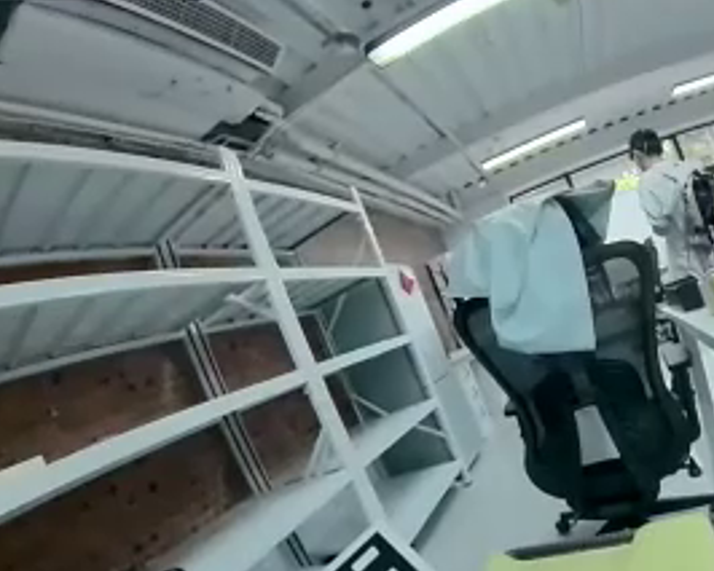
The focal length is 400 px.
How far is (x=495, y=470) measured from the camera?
222.7 centimetres

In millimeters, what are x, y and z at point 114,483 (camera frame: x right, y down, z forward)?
(-969, 682, 1391)

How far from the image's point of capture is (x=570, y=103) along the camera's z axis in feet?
11.995

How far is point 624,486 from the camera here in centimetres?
78.9

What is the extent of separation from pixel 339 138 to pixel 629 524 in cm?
356.8

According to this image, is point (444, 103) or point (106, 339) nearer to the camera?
point (106, 339)

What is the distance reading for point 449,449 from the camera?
2.291m

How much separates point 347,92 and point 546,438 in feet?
9.390

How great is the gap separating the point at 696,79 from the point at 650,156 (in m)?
2.504

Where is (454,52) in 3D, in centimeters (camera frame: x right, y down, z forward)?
(63.4, -176.7, 294.4)

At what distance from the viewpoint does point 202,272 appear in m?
1.397

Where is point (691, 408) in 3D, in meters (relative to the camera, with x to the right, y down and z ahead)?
(0.980, 0.318, 0.896)

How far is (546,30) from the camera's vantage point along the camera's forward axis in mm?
2817

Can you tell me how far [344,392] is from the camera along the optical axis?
2629 millimetres

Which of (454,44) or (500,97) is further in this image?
(500,97)

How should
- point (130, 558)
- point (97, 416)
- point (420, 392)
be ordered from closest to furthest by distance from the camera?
point (130, 558) < point (97, 416) < point (420, 392)

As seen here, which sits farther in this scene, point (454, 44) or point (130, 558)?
point (454, 44)

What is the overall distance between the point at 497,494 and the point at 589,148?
14.845 feet

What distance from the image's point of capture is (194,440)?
175.1 cm

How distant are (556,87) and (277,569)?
14.633 ft

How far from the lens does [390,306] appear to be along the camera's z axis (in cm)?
253.1

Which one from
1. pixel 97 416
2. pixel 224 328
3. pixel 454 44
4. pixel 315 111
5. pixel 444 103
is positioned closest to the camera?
pixel 97 416

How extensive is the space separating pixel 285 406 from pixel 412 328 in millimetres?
881
